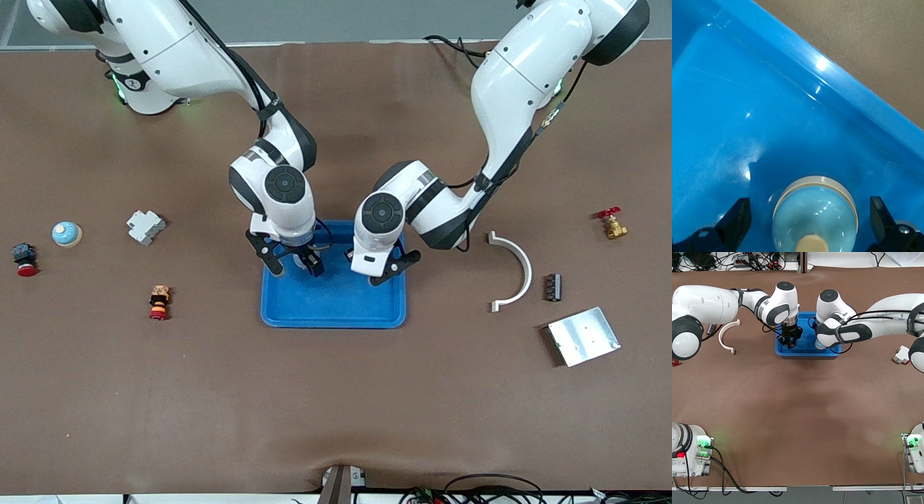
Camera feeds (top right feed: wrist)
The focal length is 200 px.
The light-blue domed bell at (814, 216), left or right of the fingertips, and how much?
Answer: 0.004 m right.
